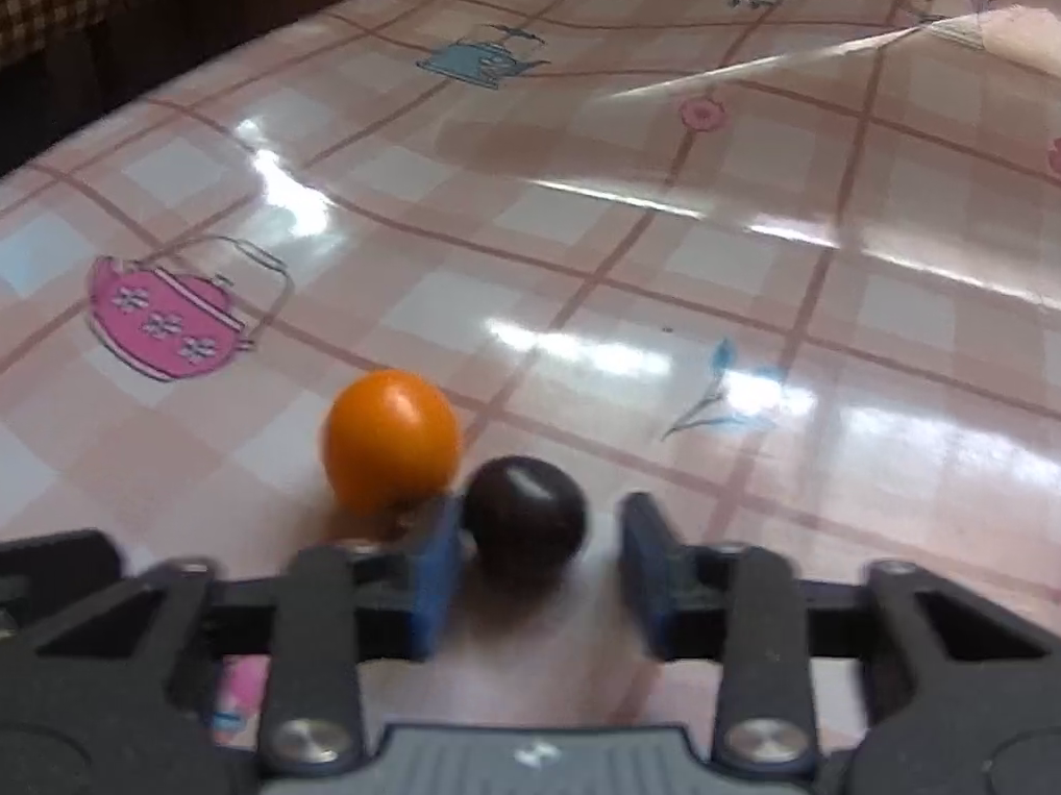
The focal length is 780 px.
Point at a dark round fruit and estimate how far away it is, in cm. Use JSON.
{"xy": [522, 506], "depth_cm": 12.8}
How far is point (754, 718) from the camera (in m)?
0.06
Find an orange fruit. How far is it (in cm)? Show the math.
Position in the image: (389, 431)
Edge pixels: (323, 464), (454, 413)
Apparent size = √((454 − 323)² + (464 − 413)²) = 141 px
Physical size ≈ 2.7 cm
Depth = focal length × physical size ÷ apparent size = 780 × 2.7 ÷ 141 = 14.9 cm
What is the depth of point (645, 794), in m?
0.05
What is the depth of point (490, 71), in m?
0.33
